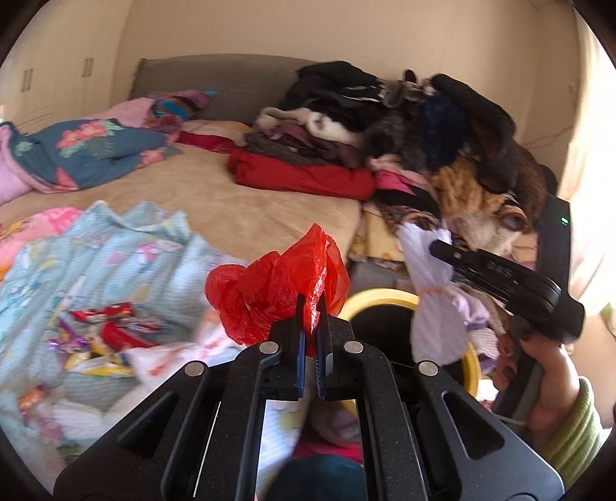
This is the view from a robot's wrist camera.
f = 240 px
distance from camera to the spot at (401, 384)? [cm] ~6cm
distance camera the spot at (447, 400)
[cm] ~5cm
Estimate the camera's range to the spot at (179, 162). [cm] ~82cm
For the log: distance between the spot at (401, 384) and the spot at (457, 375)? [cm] ~37cm
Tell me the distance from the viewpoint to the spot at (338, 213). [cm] ~72cm
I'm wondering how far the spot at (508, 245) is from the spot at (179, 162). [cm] ~128cm
